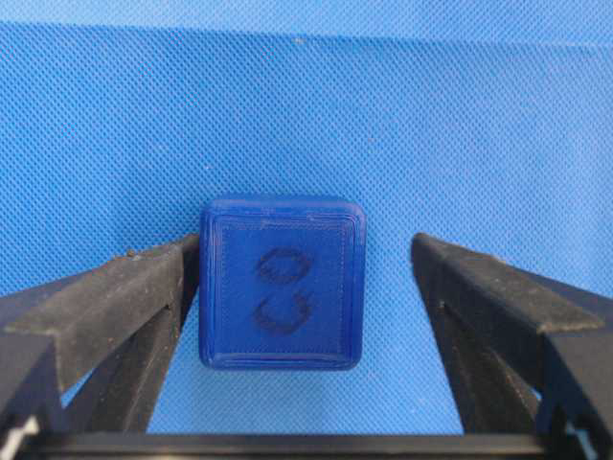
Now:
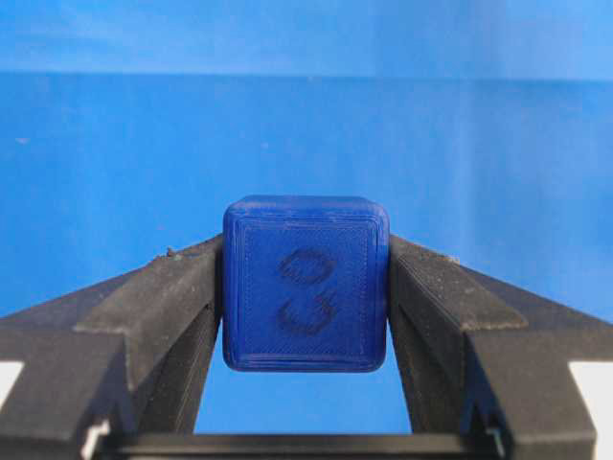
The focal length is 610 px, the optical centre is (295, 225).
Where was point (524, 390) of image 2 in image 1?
on the gripper
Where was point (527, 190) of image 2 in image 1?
out of view
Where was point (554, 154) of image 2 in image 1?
out of view
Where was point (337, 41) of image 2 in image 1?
out of view
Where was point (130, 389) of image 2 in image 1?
on the gripper
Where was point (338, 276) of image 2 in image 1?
moved
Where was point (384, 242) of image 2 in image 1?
moved
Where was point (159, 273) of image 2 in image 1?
on the gripper
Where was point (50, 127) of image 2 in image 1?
out of view
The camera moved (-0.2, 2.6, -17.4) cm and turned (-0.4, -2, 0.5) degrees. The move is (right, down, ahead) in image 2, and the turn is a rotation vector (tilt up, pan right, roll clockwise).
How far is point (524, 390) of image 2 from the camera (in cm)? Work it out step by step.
Same point in image 1: it moves with the camera, so can't triangulate
Estimated depth ≈ 8.6 cm
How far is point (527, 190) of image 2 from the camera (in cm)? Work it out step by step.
Same point in image 1: out of view, so can't triangulate
Estimated depth ≈ 35.2 cm
